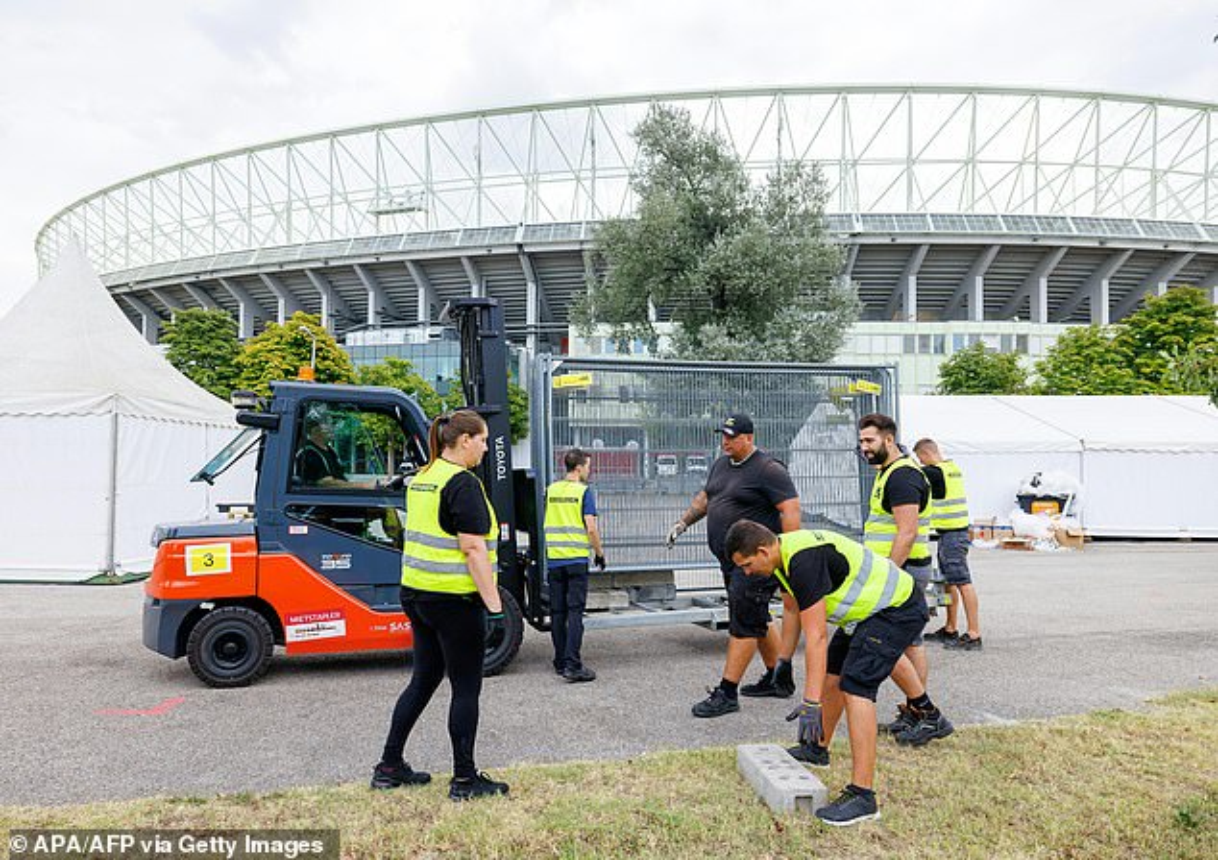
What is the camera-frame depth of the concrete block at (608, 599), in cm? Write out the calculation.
Edges: (586, 601), (628, 600)
Real span across the view ~ 35.3 cm
Span in the image = sqrt((628 - 586)**2 + (601 - 600)**2) = 42 px
Focal length ~ 830 px
Depth = focal length * real span / span in the image = 830 * 35.3 / 42 = 697.6 cm
